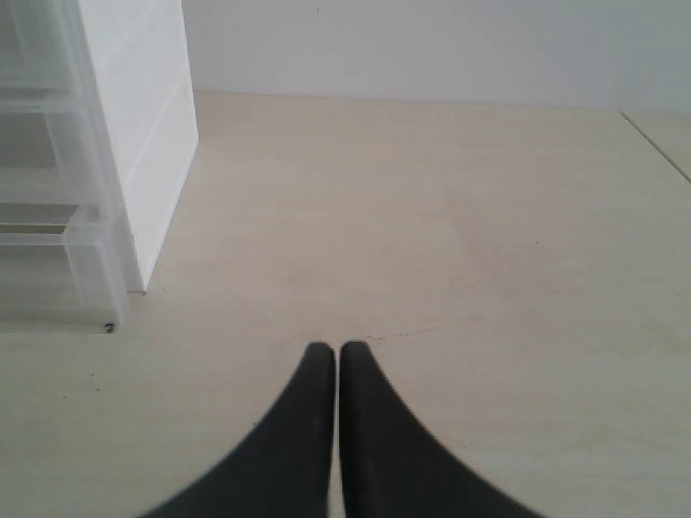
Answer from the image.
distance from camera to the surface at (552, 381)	32.6 cm
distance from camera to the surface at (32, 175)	30.0 cm
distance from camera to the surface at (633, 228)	46.4 cm
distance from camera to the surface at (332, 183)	50.0 cm
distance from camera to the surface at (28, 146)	28.9 cm
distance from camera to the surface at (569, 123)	63.5 cm
